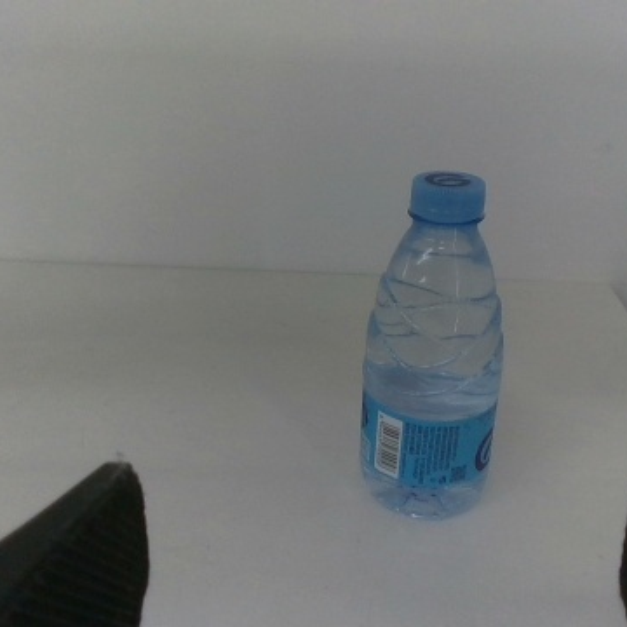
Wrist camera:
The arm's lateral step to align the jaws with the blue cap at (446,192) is 4cm to the right.
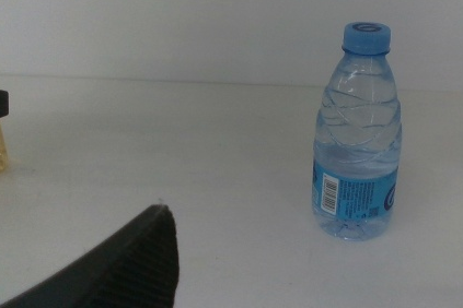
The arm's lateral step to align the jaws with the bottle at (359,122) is 3cm to the right.
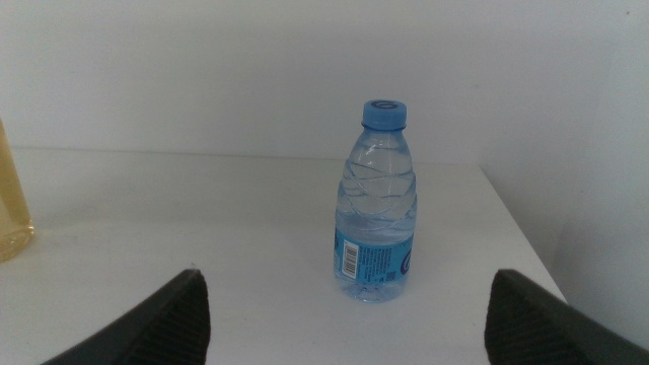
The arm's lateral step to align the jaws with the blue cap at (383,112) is 4cm to the right.
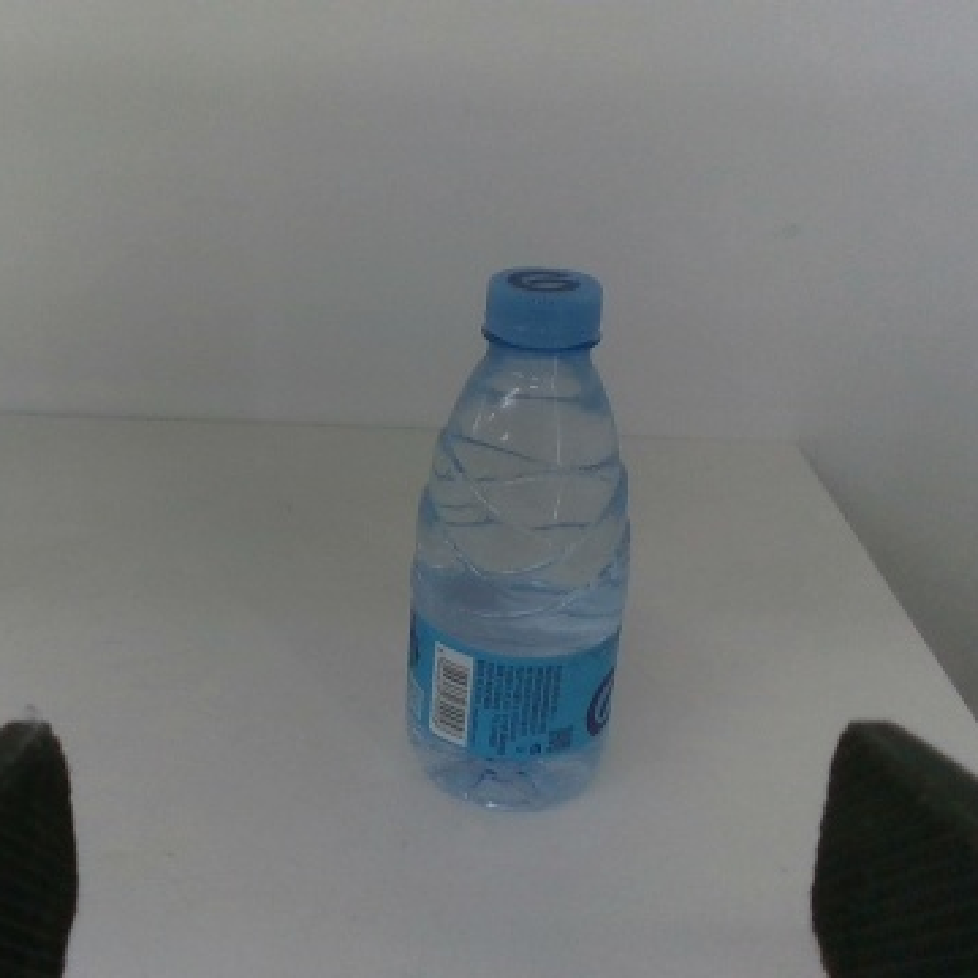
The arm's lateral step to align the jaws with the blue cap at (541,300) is 4cm to the right.
